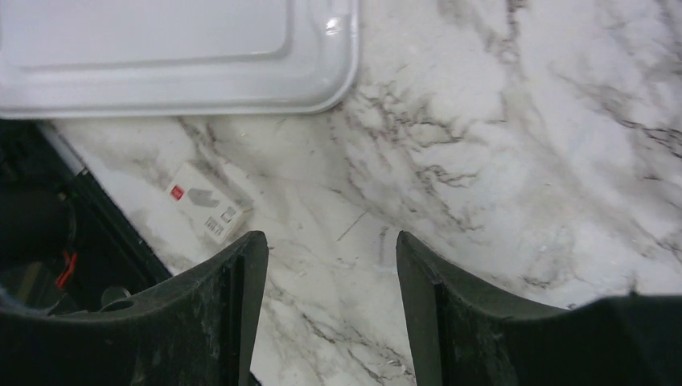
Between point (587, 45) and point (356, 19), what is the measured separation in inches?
5.08

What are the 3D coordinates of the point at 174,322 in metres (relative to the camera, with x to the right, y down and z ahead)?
(-0.033, 0.025, 0.068)

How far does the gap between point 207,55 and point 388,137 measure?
0.414 ft

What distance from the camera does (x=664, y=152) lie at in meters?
0.187

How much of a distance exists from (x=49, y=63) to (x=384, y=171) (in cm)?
24.5

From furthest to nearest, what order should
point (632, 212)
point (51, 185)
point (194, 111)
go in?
point (51, 185)
point (194, 111)
point (632, 212)

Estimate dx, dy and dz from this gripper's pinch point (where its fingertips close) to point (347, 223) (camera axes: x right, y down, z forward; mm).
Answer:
(8, 0, 83)

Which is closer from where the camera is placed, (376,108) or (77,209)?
(376,108)

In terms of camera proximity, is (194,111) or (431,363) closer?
(431,363)

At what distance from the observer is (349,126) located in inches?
8.80

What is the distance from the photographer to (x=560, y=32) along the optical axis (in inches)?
7.51

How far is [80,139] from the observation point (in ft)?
0.892

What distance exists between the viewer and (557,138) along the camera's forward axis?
198mm

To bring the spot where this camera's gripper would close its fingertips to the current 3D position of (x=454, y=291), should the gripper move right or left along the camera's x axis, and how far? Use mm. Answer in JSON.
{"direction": "right", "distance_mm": 31}

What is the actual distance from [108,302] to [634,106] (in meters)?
0.382

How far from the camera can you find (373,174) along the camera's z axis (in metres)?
0.224

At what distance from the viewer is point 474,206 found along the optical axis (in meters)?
0.213

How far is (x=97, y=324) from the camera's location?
1.86 inches

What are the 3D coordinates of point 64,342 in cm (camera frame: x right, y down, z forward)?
(-3.7, 2.0, 4.6)

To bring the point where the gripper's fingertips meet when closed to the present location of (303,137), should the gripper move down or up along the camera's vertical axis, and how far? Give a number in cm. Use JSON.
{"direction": "up", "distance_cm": 5.7}

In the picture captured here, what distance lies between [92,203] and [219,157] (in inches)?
4.57

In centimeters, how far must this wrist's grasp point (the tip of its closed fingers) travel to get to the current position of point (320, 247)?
9.2

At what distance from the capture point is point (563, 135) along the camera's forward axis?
19.7 cm

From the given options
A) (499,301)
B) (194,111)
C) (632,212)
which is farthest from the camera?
(194,111)

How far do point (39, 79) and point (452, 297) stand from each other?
12.46 inches

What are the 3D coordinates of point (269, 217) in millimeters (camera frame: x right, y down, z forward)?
(-51, 16, 244)

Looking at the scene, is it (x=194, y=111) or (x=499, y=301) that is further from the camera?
(x=194, y=111)
